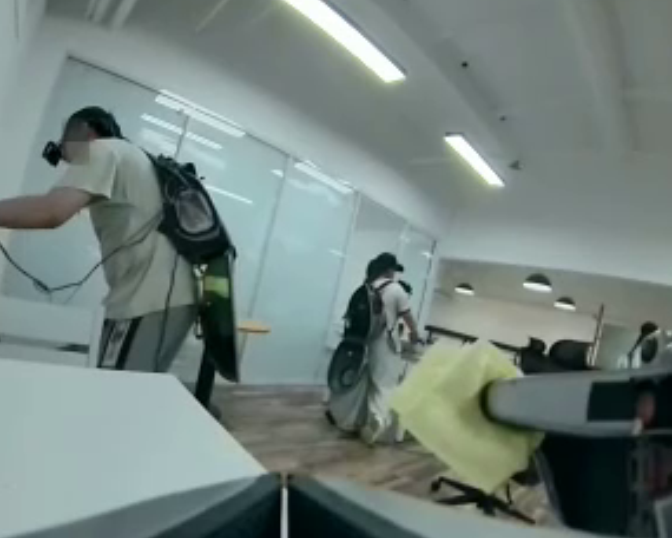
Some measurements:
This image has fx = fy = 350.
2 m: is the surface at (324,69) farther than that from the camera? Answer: yes
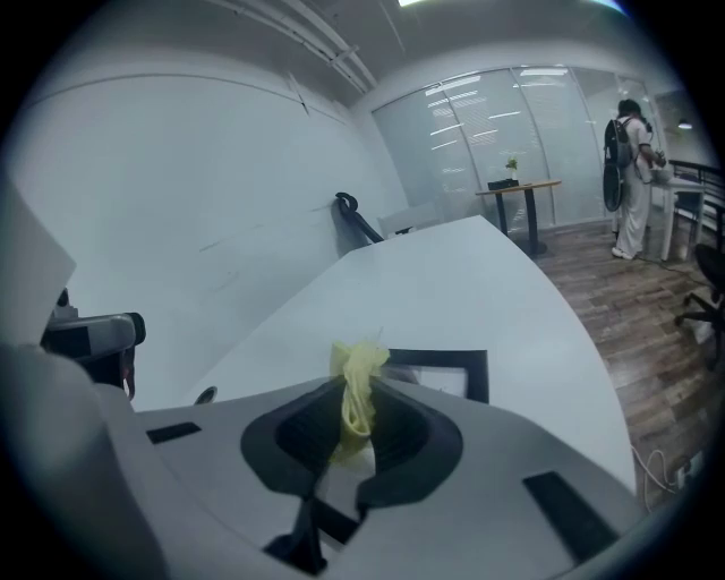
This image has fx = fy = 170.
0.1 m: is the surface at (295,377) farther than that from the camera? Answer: yes
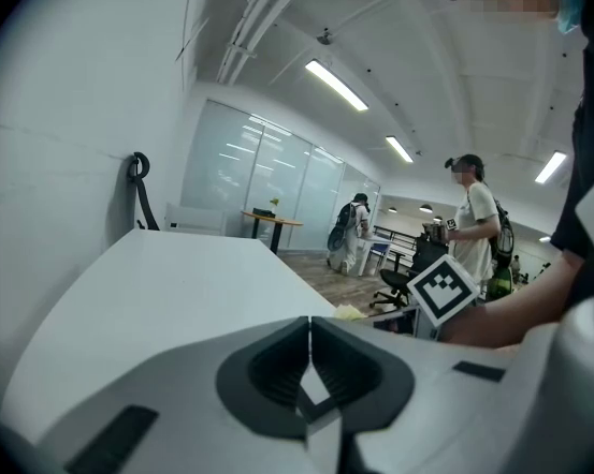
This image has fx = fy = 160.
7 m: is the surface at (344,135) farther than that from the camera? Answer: no
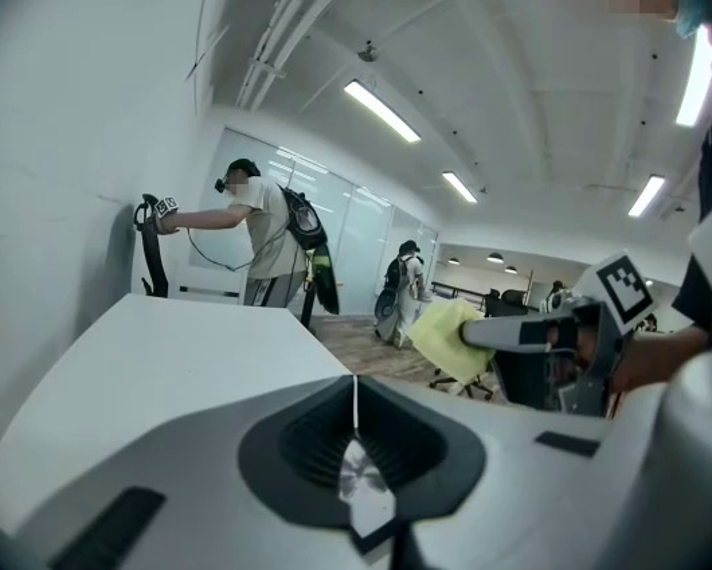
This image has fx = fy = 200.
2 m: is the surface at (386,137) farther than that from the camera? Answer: yes
